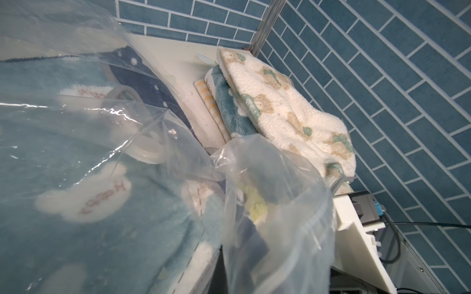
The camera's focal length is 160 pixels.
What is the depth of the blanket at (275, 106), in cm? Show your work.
Physical size ≈ 35.7 cm
Opposite edges: (217, 59), (354, 170)
Size in the image = sqrt((354 - 217)^2 + (170 - 59)^2) = 176 px
Distance = focal length * physical size / size in the image = 160 * 35.7 / 176 = 32.5 cm
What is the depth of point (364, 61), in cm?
44.4
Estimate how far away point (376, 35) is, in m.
0.41
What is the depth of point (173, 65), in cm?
40.8
